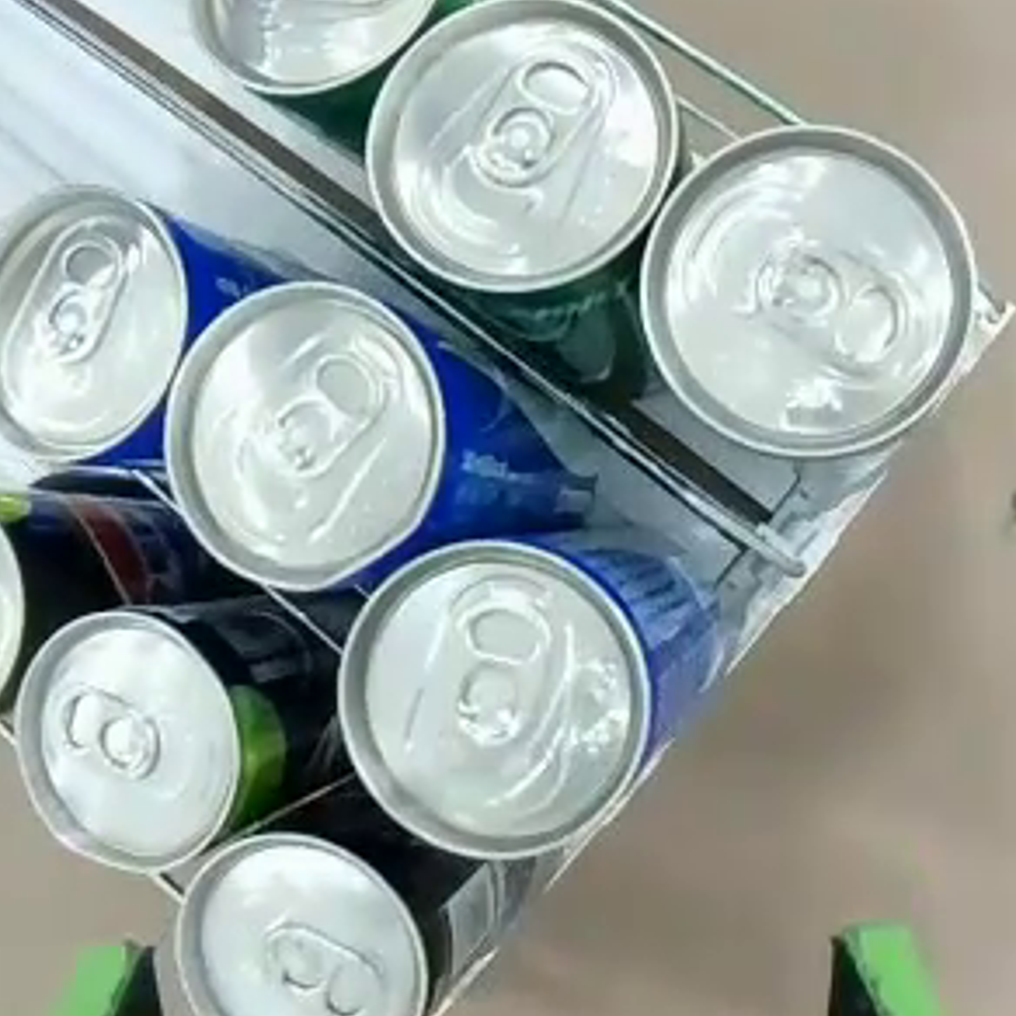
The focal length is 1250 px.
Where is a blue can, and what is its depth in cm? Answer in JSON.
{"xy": [342, 443], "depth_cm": 20.6}
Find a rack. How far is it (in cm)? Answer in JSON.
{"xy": [760, 523], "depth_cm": 32.2}
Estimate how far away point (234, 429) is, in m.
0.21
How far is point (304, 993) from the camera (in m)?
0.23
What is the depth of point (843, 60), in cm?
31.5
